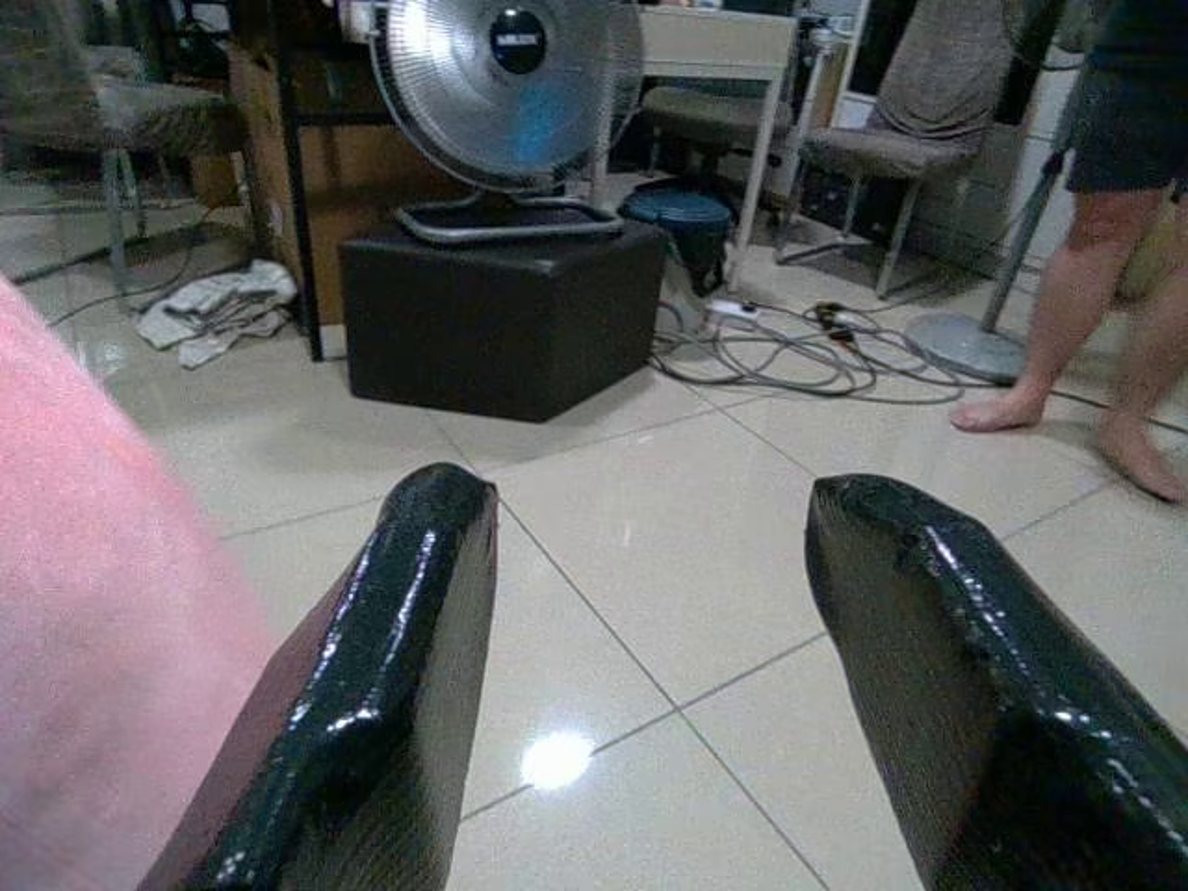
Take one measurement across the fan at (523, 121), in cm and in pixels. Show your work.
True size ≈ 37.6 cm
Endpoints: (396, 121), (628, 121)
Size in the image = 628 − 396 = 232 px
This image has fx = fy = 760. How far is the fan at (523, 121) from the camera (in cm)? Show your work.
Depth = focal length × true size / size in the image = 760 × 37.6 / 232 = 123.2 cm
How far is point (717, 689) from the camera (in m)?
0.870
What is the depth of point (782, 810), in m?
0.762
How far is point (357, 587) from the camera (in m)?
0.068
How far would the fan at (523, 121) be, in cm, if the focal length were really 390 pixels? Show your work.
Depth = focal length × true size / size in the image = 390 × 37.6 / 232 = 63.2 cm
